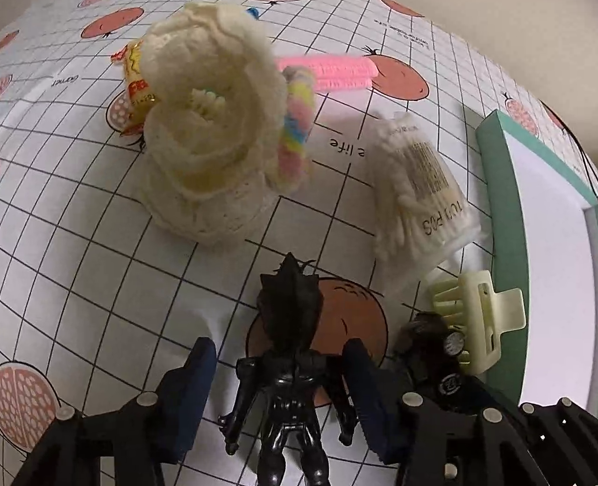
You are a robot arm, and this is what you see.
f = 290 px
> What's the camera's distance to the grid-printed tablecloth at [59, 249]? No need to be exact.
14 cm
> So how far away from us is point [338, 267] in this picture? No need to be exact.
17 cm
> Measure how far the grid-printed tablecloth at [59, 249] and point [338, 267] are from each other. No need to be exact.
19 cm
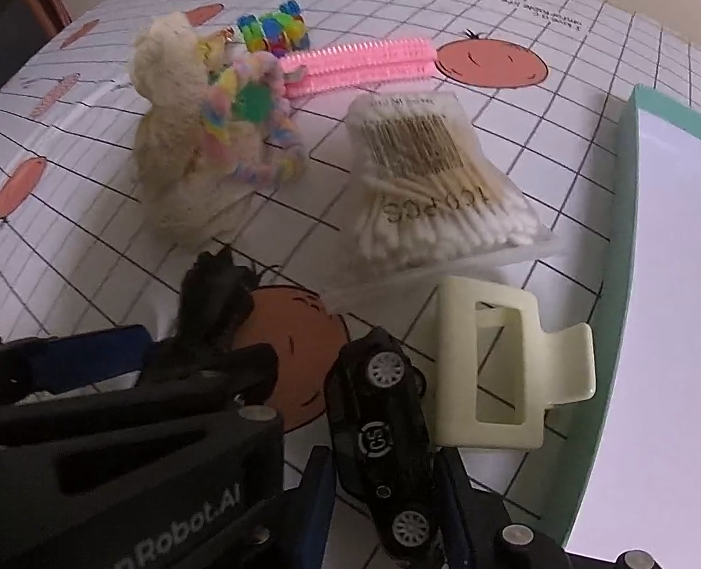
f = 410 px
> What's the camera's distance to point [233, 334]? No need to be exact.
16 cm
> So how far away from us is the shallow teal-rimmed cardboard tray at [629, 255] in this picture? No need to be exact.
12 cm
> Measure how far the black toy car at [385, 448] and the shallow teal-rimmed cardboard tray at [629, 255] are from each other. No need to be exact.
11 cm
